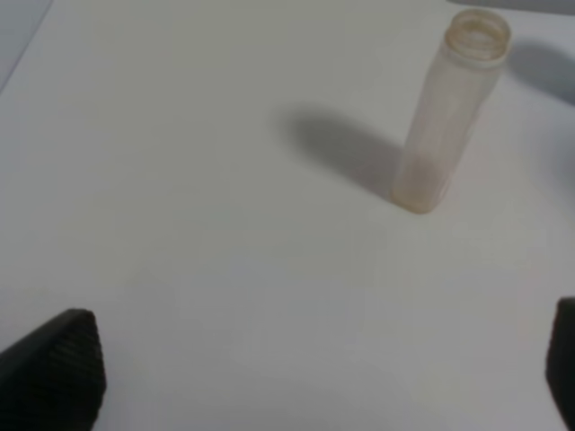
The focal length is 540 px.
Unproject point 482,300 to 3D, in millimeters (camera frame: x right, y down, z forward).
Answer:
(134, 61, 378)

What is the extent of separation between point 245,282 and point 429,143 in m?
0.16

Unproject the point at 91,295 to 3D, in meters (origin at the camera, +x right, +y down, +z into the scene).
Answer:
(-0.130, 0.056, 0.367)

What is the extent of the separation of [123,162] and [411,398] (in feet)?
0.91

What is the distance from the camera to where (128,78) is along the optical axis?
499 millimetres

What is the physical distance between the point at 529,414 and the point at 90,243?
309mm

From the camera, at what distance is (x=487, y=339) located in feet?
1.18

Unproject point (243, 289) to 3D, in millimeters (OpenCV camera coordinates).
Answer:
(-29, 53, 376)

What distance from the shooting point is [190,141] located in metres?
0.46

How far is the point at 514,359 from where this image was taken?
352 mm

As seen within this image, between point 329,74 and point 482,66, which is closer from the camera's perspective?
point 482,66

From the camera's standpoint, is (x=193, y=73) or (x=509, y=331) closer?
(x=509, y=331)

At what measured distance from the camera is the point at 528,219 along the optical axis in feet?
1.38

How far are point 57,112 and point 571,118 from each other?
0.45 m

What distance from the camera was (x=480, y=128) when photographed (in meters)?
0.48

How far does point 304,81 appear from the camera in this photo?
504mm

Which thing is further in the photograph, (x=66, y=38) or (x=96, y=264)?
(x=66, y=38)

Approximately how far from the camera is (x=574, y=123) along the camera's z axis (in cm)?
48.3

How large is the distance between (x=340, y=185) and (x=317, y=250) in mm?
65

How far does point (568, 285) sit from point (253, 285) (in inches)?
8.67

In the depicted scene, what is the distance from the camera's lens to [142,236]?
39.9 centimetres
